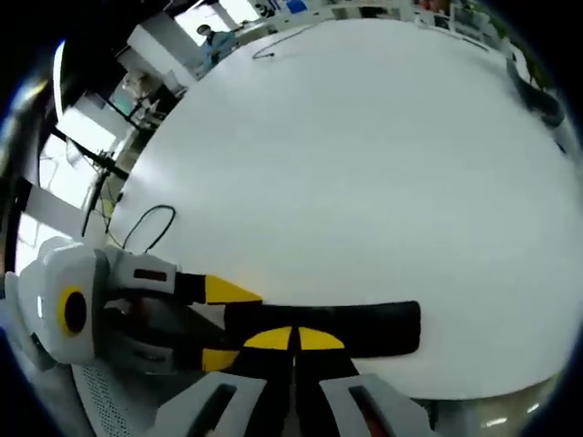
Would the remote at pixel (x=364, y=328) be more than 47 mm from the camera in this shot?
Yes
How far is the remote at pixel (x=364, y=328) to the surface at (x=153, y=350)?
152 mm
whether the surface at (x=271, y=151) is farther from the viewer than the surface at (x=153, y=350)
Yes
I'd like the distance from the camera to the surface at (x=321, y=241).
157 mm
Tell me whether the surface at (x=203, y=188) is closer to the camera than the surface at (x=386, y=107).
No
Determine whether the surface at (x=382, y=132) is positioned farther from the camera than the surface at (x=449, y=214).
Yes
